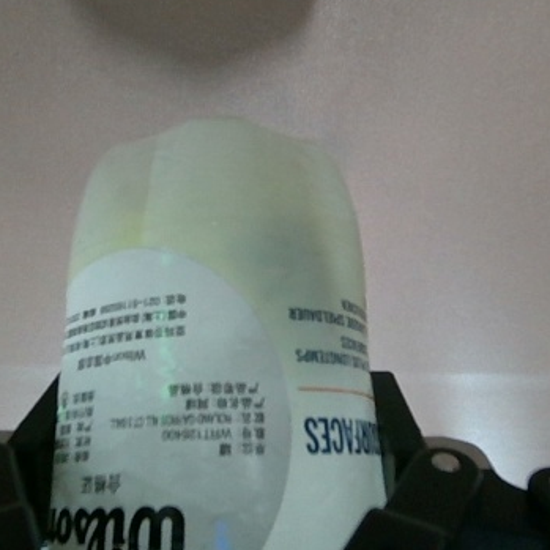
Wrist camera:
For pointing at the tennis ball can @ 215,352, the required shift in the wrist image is up.
